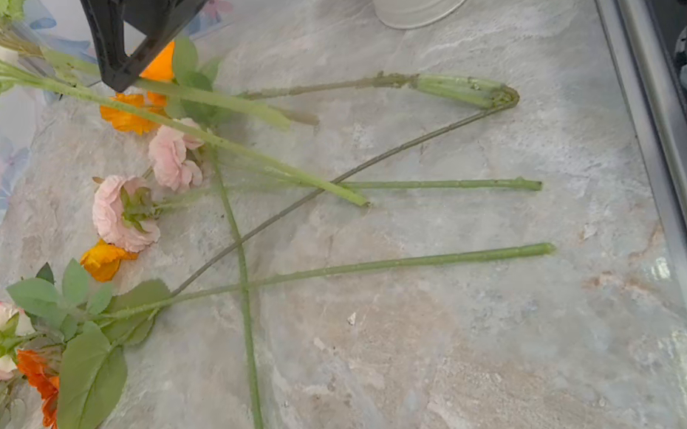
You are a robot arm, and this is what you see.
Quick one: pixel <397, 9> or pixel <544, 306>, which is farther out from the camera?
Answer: Pixel <397, 9>.
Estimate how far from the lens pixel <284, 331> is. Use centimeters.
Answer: About 38.7 centimetres.
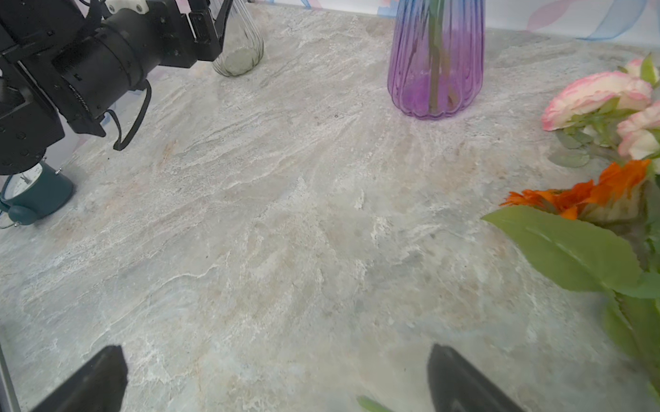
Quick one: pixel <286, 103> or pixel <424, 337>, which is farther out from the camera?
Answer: Pixel <286, 103>.
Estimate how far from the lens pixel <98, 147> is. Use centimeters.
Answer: About 51.2 centimetres.
